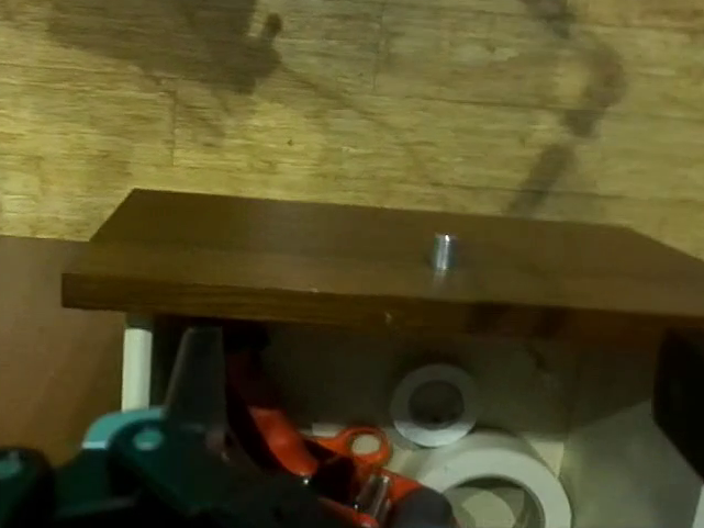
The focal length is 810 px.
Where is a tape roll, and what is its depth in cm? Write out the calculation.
Pixel: (436, 392)
Opposite edges: (391, 405), (477, 405)
Size in the image = 477 - 391 = 86 px
True size ≈ 5.8 cm
Distance = focal length × true size / size in the image = 810 × 5.8 / 86 = 54.6 cm
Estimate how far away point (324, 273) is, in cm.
38.0
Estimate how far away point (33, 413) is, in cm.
69.0
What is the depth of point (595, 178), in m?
1.408
